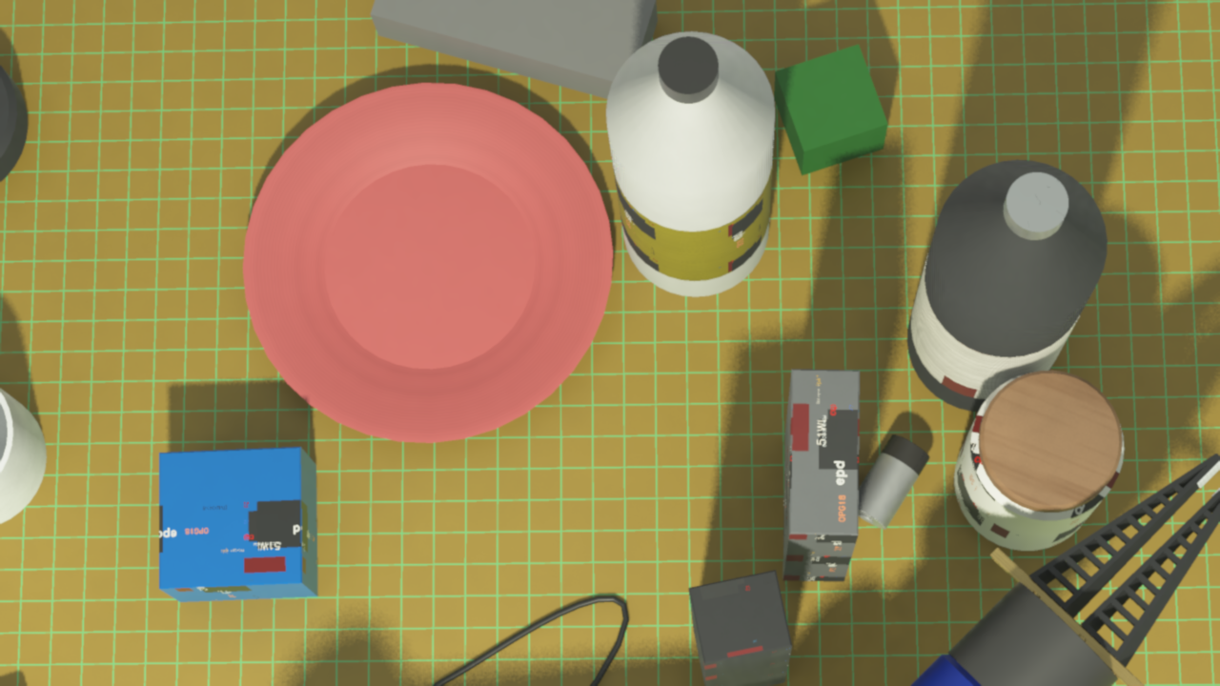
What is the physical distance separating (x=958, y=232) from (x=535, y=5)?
0.371 m

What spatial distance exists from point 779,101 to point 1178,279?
0.260 m

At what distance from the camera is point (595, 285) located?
165.2cm

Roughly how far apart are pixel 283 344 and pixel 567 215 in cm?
18.6

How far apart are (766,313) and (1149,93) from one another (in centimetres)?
26.9

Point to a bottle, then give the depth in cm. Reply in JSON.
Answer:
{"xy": [693, 161], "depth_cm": 141.9}

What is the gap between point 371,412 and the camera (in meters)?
1.642

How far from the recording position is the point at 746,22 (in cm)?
170.0

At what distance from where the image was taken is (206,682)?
1627 millimetres

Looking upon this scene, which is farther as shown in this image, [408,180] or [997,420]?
[408,180]

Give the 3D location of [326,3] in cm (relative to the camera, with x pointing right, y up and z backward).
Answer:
(-17.5, 21.0, -171.4)

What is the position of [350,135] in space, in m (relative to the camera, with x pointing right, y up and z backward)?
(-0.157, 0.125, -1.681)

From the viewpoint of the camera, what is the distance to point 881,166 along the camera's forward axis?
5.500 feet

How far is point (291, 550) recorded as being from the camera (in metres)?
1.578

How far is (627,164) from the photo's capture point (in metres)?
1.441

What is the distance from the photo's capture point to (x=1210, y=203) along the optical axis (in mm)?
1663

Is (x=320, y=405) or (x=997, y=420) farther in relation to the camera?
(x=320, y=405)
